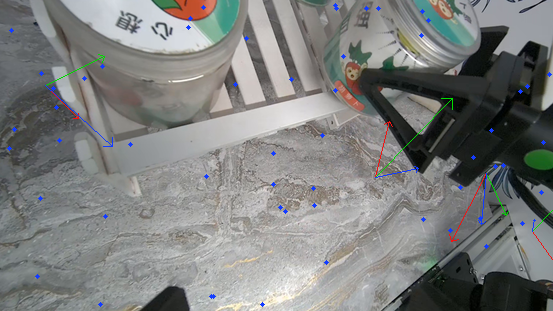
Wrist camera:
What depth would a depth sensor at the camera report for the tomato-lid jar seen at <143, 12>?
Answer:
The depth of the tomato-lid jar seen at <143, 12> is 0.101 m.
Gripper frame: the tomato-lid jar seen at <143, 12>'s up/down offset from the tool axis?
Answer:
In the wrist camera image, the vertical offset of the tomato-lid jar seen at <143, 12> from the gripper's pointing line is 0.094 m up.
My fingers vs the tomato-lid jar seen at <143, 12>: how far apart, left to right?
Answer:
To line the gripper up with the tomato-lid jar seen at <143, 12>, it needs to move 0.064 m to the left.
